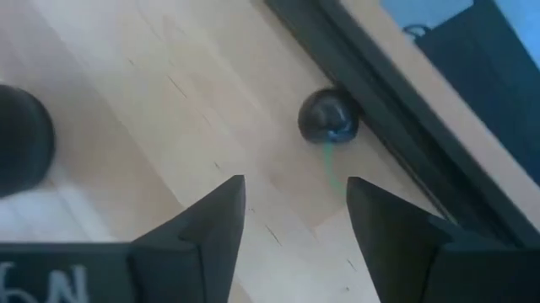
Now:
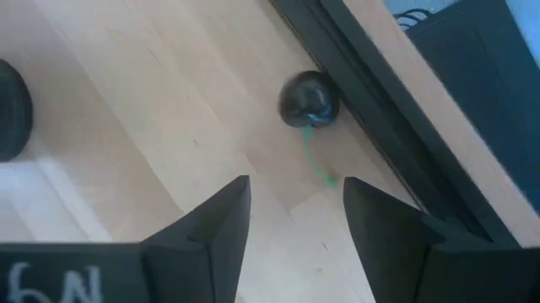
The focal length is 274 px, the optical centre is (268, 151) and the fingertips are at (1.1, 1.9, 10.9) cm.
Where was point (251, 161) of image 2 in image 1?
[273, 181]
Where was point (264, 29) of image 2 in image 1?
[281, 53]
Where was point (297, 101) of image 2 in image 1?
[316, 117]
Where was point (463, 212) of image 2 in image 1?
[495, 223]
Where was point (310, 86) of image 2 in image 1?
[329, 102]
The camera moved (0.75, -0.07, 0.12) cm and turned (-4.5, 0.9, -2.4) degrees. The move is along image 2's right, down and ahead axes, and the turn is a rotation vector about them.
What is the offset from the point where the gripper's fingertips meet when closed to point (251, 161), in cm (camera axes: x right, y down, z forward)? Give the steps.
Same point in image 1: (273, 181)
Lens distortion: small
With the camera's turn undone = (273, 181) rotated by (4.5, -0.9, 2.4) degrees = (268, 159)
Parallax in x = 268 - 251 = 17 px
Pixels from centre = 268 - 268 = 0 px
Depth = (focal length * move right - pixels from centre * move ahead) / parallax = (274 * 0.75 - 0 * 0.12) / 17 = (205.5 - 0) / 17 = 205.5 / 17 = 12.1 cm
Right of the camera = (x - centre x) * depth / focal length = (251 - 268) * 12.1 / 274 = -0.8 cm
Down from the camera = (y - centre y) * depth / focal length = (161 - 151) * 12.1 / 274 = 0.4 cm
Offset = (right, down, depth) - fingertips = (-0.8, 0.4, 12.1) - (1.1, 1.9, 10.9) = (-1.9, -1.5, 1.2) cm
Is that point where the fingertips would close? no
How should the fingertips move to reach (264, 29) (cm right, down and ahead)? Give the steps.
Same point in image 1: (281, 53)
Lens distortion: small
With the camera's turn undone = (281, 53) rotated by (4.5, -0.9, 2.4) degrees = (282, 29)
Parallax in x = 282 - 264 = 18 px
Pixels from centre = 282 - 268 = 14 px
Depth = (focal length * move right - pixels from centre * move ahead) / parallax = (274 * 0.75 - 14 * 0.12) / 18 = (205.5 - 1.68) / 18 = 203.82 / 18 = 11.3 cm
Right of the camera = (x - centre x) * depth / focal length = (264 - 268) * 11.3 / 274 = -0.2 cm
Down from the camera = (y - centre y) * depth / focal length = (29 - 151) * 11.3 / 274 = -5.0 cm
Offset = (right, down, depth) - fingertips = (-0.2, -5.0, 11.3) - (1.1, 1.9, 10.9) = (-1.3, -6.9, 0.4) cm
Is that point where the fingertips would close? no
